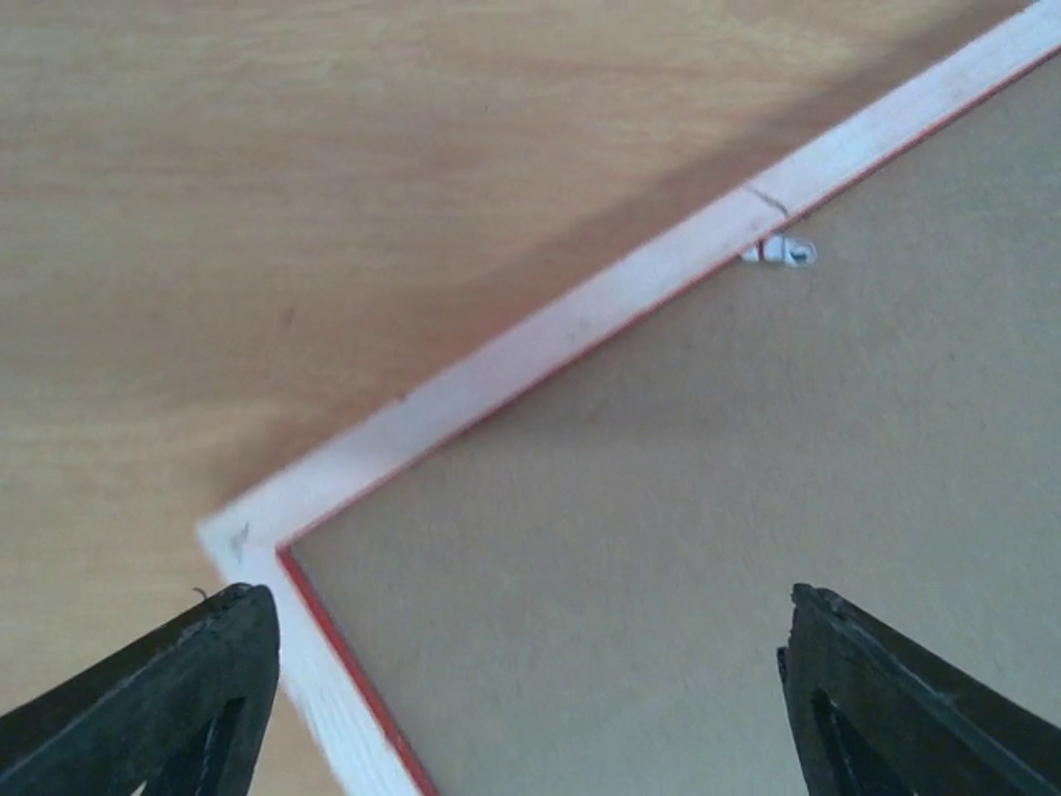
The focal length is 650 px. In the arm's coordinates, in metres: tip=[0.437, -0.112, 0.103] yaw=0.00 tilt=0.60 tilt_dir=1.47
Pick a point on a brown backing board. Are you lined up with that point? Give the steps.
Brown backing board: at (557, 597)
Going straight down, the gripper lands at: (511, 557)
Offset right in the picture ~ 0.013 m
Offset up in the picture ~ -0.012 m
Picture right, in the arm's axes = (cos(yaw), sin(yaw)) = (cos(0.00), sin(0.00)) = (1.000, 0.000)
Picture up, in the arm's axes = (-sin(yaw), cos(yaw)) = (0.000, 1.000)
Move = offset right * picture right + offset up * picture up = 0.013 * (1.000, 0.000) + (-0.012) * (0.000, 1.000) = (0.013, -0.012) m
Target = tip + move = (0.437, -0.112) + (0.013, -0.012) = (0.450, -0.124) m
Distance to move = sqrt(0.013**2 + (-0.012)**2) = 0.018 m
Lined up (within 0.02 m)? 0.018 < 0.02, so yes
